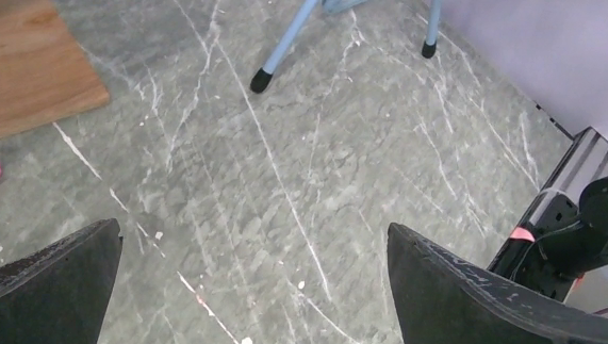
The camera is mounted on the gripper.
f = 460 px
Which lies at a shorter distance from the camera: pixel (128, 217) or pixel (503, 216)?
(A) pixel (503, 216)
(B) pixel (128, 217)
(B)
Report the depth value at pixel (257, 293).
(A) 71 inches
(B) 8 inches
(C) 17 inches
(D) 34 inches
(C)
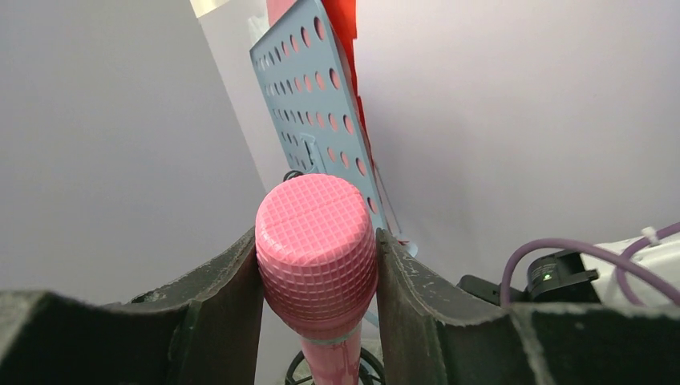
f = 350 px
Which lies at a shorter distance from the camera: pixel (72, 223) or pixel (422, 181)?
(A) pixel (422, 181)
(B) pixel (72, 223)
(B)
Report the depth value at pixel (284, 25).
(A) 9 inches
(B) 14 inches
(B)
